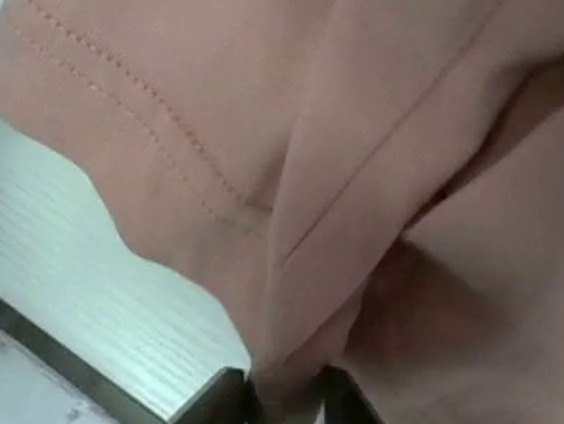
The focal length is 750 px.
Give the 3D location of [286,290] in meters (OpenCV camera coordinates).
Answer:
(0.001, 0.014, 0.131)

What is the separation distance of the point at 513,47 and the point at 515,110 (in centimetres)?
1.2

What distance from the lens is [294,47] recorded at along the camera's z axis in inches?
5.13

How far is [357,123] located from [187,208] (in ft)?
0.14

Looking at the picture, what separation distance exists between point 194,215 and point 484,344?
6.1 cm

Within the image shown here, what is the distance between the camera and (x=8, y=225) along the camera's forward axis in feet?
0.66

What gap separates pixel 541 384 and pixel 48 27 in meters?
0.12

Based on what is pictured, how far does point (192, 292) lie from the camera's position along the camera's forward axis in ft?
0.59

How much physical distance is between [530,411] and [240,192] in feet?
0.24

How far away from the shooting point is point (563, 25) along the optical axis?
4.30 inches

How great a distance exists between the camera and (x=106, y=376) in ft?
0.69

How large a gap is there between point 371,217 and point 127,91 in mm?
55

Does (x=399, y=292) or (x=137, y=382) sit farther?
(x=137, y=382)

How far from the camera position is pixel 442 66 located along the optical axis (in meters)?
0.12

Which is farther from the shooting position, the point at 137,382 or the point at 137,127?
the point at 137,382

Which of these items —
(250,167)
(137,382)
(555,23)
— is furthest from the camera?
(137,382)

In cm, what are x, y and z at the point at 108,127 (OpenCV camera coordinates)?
(-3.4, -1.6, 15.4)

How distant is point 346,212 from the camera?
0.418 feet

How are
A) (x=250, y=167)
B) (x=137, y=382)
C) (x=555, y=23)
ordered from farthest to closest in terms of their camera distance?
(x=137, y=382) → (x=250, y=167) → (x=555, y=23)

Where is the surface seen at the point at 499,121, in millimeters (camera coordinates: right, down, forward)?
(35, -14, 122)

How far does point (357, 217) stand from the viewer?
12.7cm

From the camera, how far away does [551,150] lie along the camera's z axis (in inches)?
4.64

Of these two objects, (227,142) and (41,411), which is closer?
(227,142)
